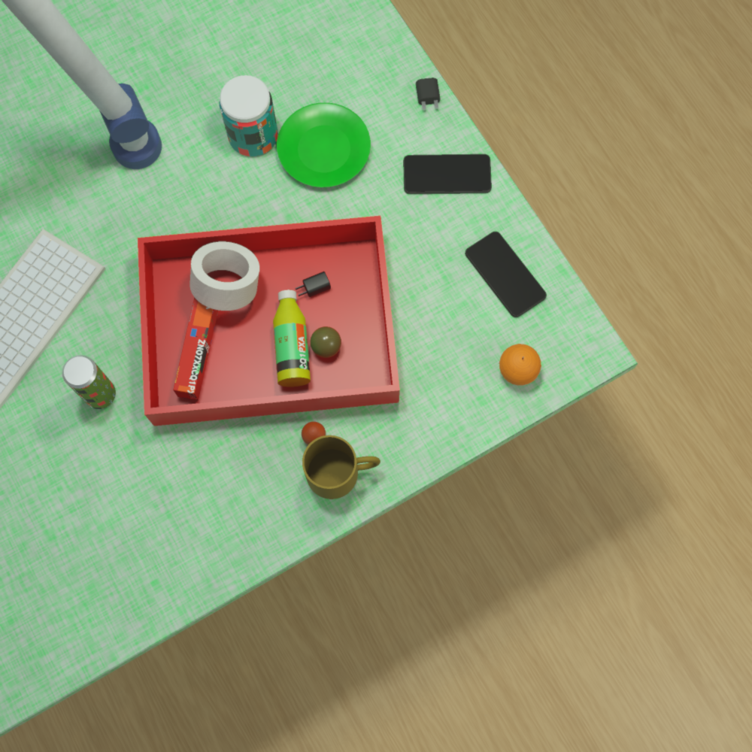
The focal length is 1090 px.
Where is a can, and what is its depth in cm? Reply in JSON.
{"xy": [89, 381], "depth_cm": 166.1}
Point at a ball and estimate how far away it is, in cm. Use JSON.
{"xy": [325, 341], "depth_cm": 176.1}
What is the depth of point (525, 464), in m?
2.43
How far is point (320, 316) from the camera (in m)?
1.83
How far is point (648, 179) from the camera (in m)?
2.63
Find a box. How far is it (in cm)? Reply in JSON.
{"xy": [195, 351], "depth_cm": 176.4}
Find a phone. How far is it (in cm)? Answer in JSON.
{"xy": [505, 274], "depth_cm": 184.1}
